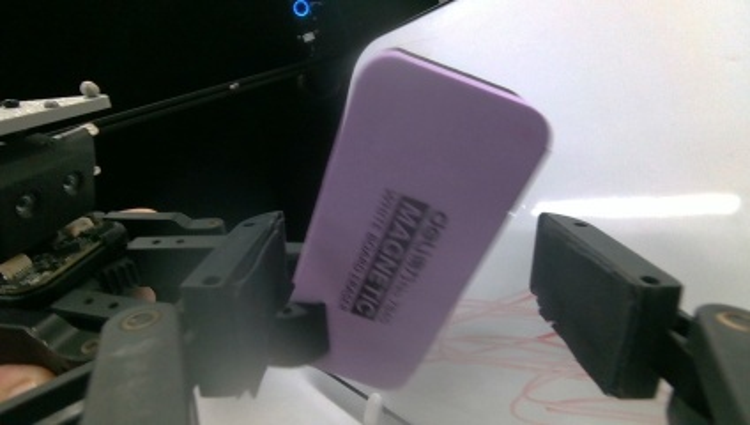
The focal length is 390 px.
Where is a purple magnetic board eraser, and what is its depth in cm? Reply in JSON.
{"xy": [444, 137], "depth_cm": 9.6}
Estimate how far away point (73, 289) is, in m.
0.135
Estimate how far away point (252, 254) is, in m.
0.083
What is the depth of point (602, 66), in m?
0.190
